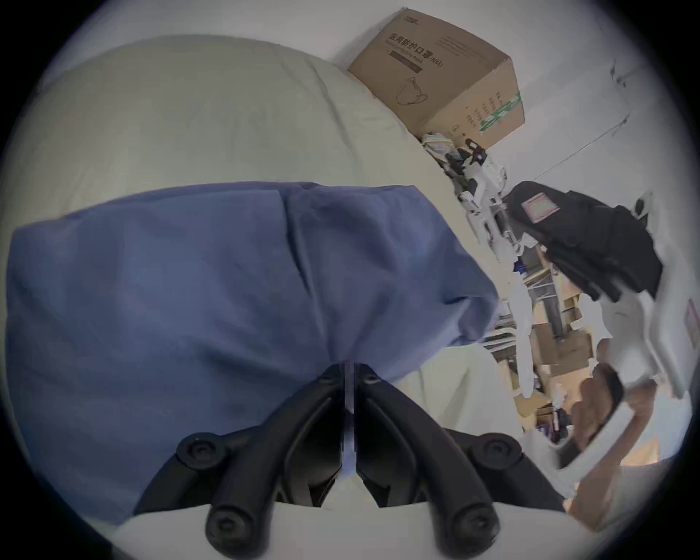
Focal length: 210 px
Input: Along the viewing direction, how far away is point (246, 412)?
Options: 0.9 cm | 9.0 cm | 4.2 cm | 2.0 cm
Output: 9.0 cm
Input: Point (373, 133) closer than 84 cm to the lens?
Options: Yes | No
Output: Yes
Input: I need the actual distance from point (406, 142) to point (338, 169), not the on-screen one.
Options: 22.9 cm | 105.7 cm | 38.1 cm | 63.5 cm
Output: 38.1 cm
